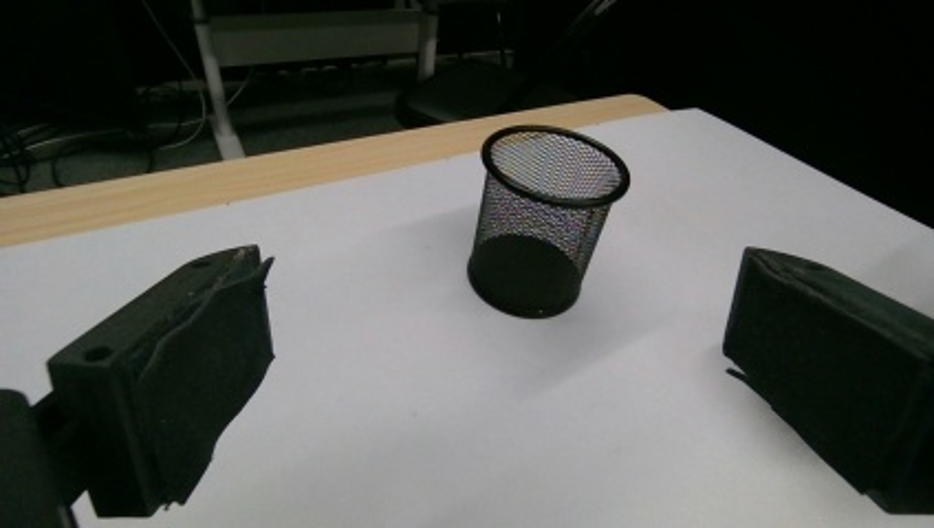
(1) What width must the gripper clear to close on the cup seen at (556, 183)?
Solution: 7.3 cm.
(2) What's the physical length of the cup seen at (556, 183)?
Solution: 12.7 cm.
